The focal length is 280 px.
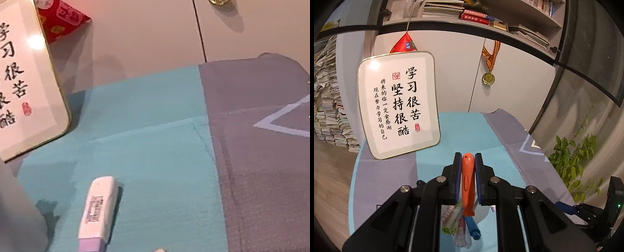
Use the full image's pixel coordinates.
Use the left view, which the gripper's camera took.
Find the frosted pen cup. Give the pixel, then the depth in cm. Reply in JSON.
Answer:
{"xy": [5, 225], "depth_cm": 19.0}

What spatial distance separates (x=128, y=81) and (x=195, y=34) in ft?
0.717

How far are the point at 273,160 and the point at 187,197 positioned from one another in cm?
8.7

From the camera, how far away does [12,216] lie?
19.6cm

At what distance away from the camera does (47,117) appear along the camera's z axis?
38.2 centimetres

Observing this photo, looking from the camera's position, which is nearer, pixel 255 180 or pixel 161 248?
pixel 161 248

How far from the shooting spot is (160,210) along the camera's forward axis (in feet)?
0.740

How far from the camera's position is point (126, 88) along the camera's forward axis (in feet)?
1.516

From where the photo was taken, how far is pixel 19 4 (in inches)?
14.41

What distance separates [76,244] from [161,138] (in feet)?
0.480

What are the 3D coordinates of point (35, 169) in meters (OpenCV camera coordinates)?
(-0.153, 0.048, 0.339)

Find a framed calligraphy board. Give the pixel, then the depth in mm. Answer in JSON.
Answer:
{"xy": [3, 78], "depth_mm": 373}

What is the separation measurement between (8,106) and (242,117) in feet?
1.043

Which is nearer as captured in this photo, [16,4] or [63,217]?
[63,217]

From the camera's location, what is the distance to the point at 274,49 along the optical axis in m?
0.581

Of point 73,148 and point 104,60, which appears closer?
point 73,148

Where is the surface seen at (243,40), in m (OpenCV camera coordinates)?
(0.187, -0.200, 0.589)

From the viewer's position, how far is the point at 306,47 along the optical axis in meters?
0.559

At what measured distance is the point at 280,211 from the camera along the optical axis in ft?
0.631
